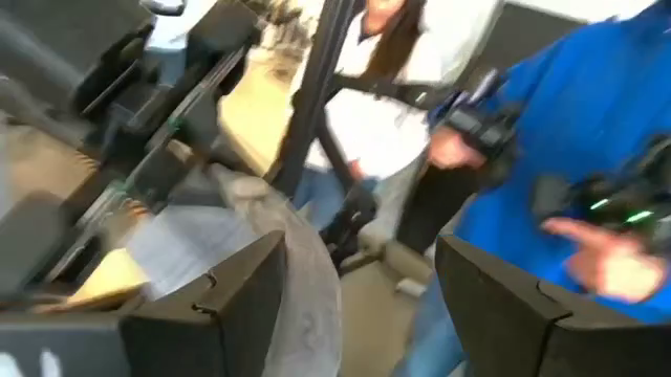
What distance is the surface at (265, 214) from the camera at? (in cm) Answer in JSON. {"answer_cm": 19.1}
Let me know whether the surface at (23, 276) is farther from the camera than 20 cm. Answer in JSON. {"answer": false}
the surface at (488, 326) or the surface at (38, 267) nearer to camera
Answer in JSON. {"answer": "surface at (488, 326)"}
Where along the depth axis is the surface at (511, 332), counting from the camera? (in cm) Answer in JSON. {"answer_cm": 7.0}
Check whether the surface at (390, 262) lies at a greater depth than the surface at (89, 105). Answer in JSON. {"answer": true}
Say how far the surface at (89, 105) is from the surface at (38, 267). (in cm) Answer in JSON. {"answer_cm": 7.5}
